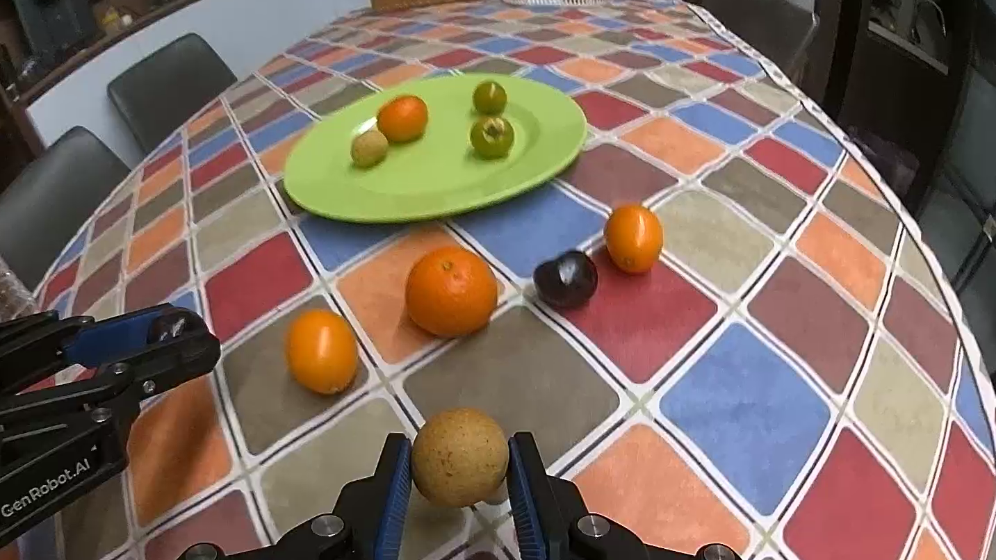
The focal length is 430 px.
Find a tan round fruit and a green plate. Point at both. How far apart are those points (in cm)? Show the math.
Tan round fruit: at (460, 457), depth ≈ 10.9 cm
Green plate: at (536, 157), depth ≈ 25.2 cm
Offset in the image plane ≈ 15.0 cm
Depth offset = 25.2 - 10.9 = 14.3 cm
Distance = √(offset in the image plane² + depth offset²) = √(15.0² + 14.3²) = 20.7 cm
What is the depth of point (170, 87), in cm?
82.1
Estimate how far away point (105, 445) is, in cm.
8.5
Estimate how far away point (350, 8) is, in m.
1.605
